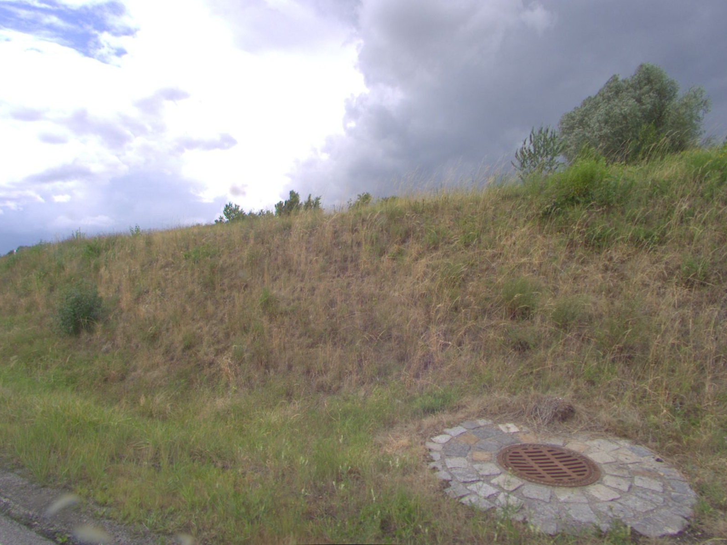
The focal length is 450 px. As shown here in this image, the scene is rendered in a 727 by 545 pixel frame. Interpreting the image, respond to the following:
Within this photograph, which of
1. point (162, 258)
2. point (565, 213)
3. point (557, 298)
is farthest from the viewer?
point (162, 258)

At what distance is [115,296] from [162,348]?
4338mm

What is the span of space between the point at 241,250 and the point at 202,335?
3.39 m

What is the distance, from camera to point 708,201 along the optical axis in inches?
290

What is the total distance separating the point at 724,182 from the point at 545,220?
2798mm

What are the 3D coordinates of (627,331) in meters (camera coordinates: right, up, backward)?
(3.15, -0.68, -5.44)

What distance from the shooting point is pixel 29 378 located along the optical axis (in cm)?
800

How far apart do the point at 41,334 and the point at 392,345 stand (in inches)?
364

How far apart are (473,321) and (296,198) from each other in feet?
173

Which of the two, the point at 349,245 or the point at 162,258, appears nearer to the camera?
the point at 349,245

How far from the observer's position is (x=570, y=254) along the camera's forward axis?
7358mm

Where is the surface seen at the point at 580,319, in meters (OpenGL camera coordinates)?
(2.87, -0.59, -6.01)

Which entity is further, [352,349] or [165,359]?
[165,359]

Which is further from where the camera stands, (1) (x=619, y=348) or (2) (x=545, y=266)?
(2) (x=545, y=266)

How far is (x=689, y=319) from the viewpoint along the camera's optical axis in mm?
5593

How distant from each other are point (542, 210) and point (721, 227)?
104 inches

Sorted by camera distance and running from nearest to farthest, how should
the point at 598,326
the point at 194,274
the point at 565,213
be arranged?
1. the point at 598,326
2. the point at 565,213
3. the point at 194,274

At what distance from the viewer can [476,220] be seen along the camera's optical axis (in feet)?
29.4

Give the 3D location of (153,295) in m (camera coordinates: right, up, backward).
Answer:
(-5.23, -0.55, -10.94)

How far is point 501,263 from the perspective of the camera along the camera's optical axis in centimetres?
778

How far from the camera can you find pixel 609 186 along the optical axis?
822 centimetres

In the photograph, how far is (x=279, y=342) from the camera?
7.50 meters

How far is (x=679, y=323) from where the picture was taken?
5557mm
